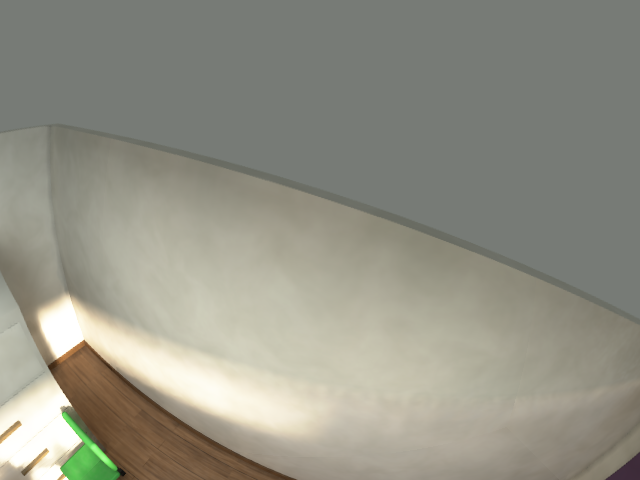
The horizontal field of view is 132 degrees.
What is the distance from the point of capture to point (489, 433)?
1184 mm

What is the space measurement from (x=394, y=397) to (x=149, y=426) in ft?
8.581

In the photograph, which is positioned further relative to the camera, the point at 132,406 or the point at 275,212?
the point at 132,406

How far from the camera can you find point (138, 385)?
2.298 meters

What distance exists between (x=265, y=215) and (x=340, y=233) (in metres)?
0.323

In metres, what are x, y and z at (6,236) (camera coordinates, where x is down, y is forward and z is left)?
(-0.032, 1.341, 2.862)

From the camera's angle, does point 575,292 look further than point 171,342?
No

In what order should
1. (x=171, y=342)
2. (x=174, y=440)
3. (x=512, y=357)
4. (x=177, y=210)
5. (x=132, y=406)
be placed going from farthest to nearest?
(x=132, y=406) → (x=174, y=440) → (x=171, y=342) → (x=177, y=210) → (x=512, y=357)

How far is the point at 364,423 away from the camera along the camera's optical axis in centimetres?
140.1

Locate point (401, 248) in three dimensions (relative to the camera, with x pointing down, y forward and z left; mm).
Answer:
(32, 1011, -307)

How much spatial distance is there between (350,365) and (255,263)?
0.680m

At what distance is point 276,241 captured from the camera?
1.158 meters

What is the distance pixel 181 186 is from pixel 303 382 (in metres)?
1.223

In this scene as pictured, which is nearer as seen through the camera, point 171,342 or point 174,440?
point 171,342

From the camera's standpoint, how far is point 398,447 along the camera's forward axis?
1.413 meters

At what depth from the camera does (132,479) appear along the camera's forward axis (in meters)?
1.465

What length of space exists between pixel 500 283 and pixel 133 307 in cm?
230.1

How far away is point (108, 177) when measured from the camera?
4.557 ft

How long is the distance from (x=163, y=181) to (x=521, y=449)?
2832mm

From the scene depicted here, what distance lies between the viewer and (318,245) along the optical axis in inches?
43.58

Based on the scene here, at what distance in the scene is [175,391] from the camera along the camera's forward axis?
1.984m

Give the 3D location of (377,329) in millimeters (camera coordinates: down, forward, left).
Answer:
(393, 1155, -253)

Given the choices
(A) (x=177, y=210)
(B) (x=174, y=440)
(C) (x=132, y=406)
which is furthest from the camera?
(C) (x=132, y=406)
